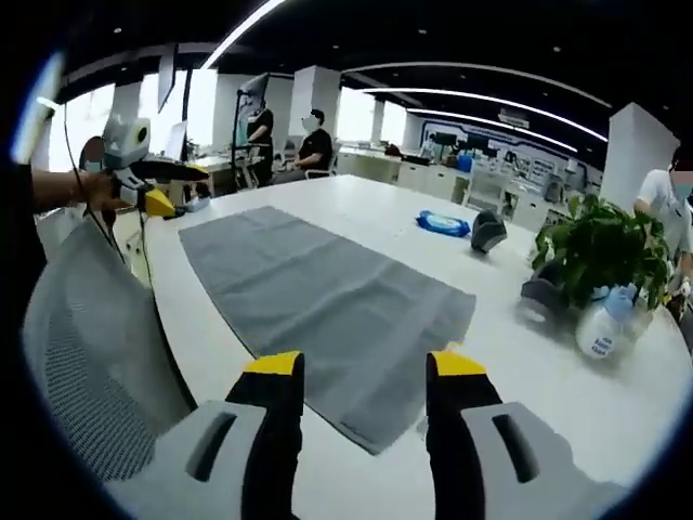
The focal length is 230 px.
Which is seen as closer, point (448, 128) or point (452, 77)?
point (452, 77)

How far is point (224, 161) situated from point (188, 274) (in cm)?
222.0

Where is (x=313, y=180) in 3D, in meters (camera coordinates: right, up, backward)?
(-0.252, 0.391, -1.188)

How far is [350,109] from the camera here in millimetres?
5053

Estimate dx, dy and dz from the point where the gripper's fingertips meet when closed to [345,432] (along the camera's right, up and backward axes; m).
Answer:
(-0.025, -0.127, -0.049)

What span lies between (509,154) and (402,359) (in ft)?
21.486

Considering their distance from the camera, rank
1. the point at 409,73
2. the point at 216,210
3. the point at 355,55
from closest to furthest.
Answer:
the point at 216,210 → the point at 355,55 → the point at 409,73

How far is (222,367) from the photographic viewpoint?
218mm

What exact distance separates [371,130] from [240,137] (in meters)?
4.855

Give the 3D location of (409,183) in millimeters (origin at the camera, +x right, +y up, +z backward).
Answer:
(666, 909, -2896)

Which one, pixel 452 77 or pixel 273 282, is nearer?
pixel 273 282

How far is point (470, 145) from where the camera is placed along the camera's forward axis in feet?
16.887

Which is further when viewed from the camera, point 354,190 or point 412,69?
point 412,69

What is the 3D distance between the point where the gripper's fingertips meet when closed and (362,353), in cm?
16.4

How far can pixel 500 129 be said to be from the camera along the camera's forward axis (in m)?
5.012

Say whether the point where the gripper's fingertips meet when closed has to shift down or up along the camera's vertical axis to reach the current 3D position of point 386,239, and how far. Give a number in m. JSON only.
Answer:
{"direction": "up", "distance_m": 0.087}

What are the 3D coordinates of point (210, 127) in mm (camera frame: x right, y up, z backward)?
(-2982, 2496, -3342)

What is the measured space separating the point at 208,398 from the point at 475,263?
0.592 meters

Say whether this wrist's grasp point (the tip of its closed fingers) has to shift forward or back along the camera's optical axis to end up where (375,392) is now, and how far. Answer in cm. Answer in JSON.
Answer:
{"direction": "forward", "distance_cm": 9.6}

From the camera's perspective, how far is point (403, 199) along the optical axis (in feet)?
3.217

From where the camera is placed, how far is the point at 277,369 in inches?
3.31

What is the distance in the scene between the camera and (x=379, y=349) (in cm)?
28.3

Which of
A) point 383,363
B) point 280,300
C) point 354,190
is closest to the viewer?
point 383,363

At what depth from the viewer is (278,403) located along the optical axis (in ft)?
0.204

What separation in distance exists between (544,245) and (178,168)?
2.572 ft

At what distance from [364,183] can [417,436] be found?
1170 mm

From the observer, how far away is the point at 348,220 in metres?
0.684
